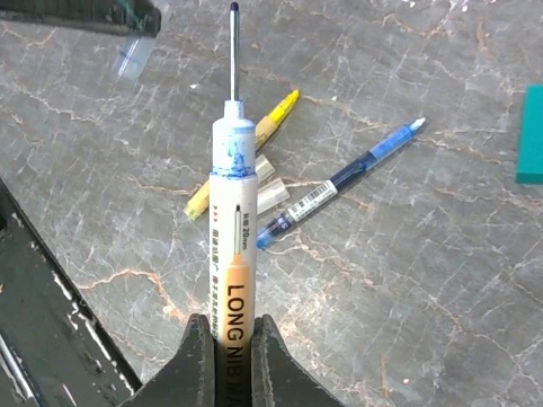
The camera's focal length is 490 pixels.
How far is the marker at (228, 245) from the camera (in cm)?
11.7
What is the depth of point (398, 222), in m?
0.270
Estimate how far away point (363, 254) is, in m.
0.273
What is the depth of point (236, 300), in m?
0.116
